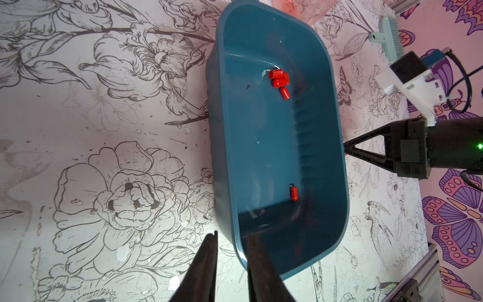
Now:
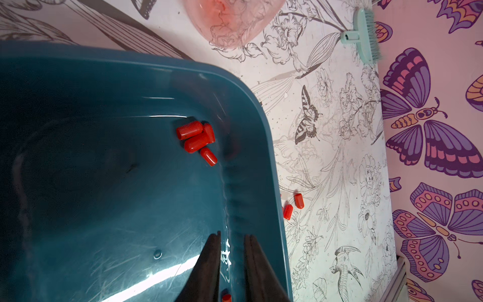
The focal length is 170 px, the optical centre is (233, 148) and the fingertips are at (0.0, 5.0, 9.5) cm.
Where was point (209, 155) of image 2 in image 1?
[285, 92]
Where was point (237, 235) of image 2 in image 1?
[302, 146]
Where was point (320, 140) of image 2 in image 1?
[354, 109]
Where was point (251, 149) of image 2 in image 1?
[319, 80]
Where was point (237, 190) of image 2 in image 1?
[303, 114]
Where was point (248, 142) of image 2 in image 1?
[314, 78]
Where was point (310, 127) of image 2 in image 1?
[346, 98]
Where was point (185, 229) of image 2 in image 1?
[273, 133]
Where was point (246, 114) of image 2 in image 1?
[316, 52]
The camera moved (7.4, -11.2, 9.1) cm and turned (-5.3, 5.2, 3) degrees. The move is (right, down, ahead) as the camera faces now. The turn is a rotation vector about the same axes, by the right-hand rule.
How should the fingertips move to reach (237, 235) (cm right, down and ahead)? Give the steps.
In image 1: (302, 146)
Lens distortion: small
With the camera's turn undone = (302, 146) rotated by (5.3, -5.2, -3) degrees = (284, 127)
Shift in y = 127 - 235 = -108 px
Pixels from centre = 127 - 148 = -21 px
Depth = (focal length * move down - pixels from centre * move ahead) / shift = (170 * (-11.2) - (-21) * 9.1) / (-108) = (-1904 - (-191.1)) / (-108) = -1712.9 / (-108) = 15.9 cm
Right of the camera ≈ 0.4 cm
Down from the camera ≈ 7.6 cm
Offset = (right, down, depth) - fingertips = (0.4, 7.6, 15.9) - (0.0, 5.0, 9.5) = (0.4, 2.6, 6.4) cm
If I closed now, would that point be between the fingertips? no
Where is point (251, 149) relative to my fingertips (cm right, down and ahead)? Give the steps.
In image 1: (319, 80)
Lens distortion: small
With the camera's turn undone = (319, 80) rotated by (5.3, -5.2, -3) degrees = (300, 60)
Shift in y = 60 - 149 = -89 px
Pixels from centre = 60 - 148 = -88 px
Depth = (focal length * move down - pixels from centre * move ahead) / shift = (170 * (-11.2) - (-88) * 9.1) / (-89) = (-1904 - (-800.8)) / (-89) = -1103.2 / (-89) = 12.4 cm
Right of the camera = (x - centre x) * depth / focal length = (251 - 233) * 12.4 / 170 = 1.3 cm
Down from the camera = (y - centre y) * depth / focal length = (149 - 148) * 12.4 / 170 = 0.1 cm
Offset = (right, down, depth) - fingertips = (1.3, 0.1, 12.4) - (0.0, 5.0, 9.5) = (1.3, -4.9, 2.9) cm
If I closed now, would that point be between the fingertips? no
